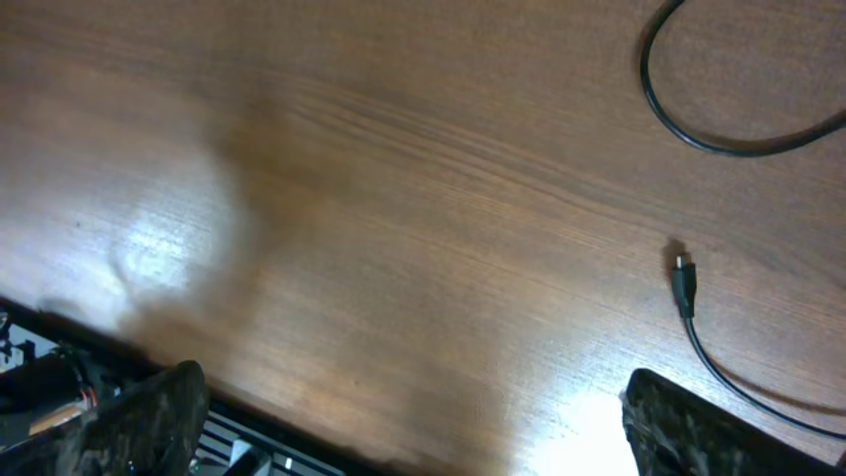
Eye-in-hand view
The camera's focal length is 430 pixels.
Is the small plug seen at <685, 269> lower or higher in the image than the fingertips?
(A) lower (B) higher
B
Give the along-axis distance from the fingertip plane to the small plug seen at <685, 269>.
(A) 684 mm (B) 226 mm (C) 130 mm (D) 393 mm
B
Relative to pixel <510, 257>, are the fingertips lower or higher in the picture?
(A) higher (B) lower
B
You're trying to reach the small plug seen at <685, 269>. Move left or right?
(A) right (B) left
A
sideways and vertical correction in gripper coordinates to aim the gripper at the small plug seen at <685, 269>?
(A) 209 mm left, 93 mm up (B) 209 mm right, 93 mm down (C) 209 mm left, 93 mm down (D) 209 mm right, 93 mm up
B
